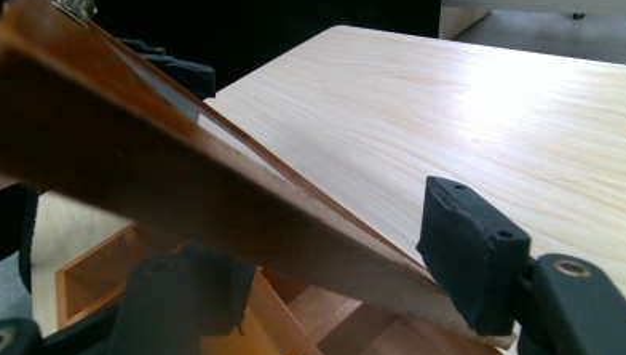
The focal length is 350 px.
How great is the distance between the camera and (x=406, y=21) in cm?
132.5

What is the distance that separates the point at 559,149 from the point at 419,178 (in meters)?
0.122

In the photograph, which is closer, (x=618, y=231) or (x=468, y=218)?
(x=468, y=218)

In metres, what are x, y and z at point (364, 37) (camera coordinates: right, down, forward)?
(0.090, -0.242, 0.604)

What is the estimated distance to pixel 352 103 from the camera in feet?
1.499

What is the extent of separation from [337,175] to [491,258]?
29.0 cm

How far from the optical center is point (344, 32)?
647 mm

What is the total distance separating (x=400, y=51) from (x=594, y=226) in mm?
369

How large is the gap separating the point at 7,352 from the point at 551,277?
3.47 inches

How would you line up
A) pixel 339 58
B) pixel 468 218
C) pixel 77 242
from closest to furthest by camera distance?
pixel 468 218
pixel 77 242
pixel 339 58

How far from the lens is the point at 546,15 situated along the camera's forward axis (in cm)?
184.8

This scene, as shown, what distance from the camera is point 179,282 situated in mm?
62

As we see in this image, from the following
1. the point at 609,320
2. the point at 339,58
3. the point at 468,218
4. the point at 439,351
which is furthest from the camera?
the point at 339,58

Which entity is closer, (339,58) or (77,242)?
(77,242)

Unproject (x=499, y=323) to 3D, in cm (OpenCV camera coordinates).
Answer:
(4.1, 3.2, 7.6)

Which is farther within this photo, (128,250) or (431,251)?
(128,250)

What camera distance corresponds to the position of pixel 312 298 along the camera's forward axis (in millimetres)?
262

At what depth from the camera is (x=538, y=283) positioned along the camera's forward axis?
65 mm

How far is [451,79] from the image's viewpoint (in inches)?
17.11

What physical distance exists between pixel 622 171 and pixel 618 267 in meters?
0.093

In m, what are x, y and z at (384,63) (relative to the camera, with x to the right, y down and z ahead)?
(0.105, -0.169, 0.515)

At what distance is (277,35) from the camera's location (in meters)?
1.066

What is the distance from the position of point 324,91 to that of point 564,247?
34.9cm
